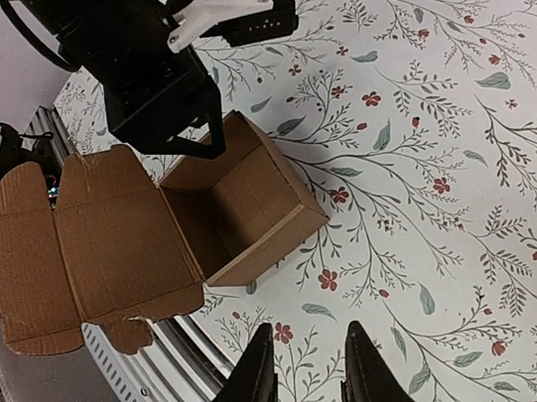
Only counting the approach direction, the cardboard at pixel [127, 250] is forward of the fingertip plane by 114 millimeters.
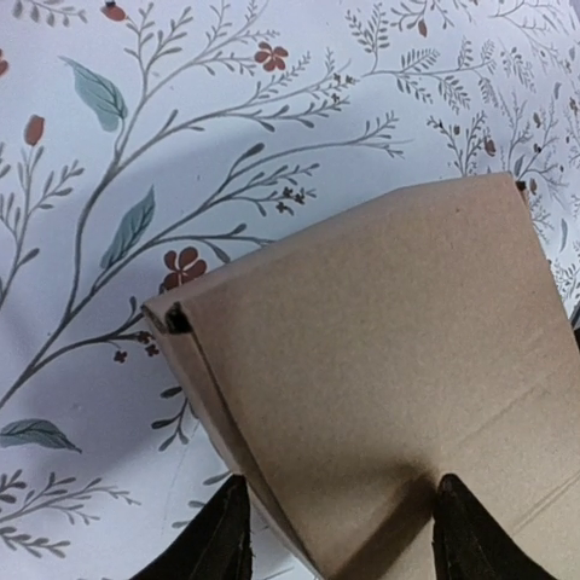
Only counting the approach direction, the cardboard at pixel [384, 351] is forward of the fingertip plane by 14 millimeters.
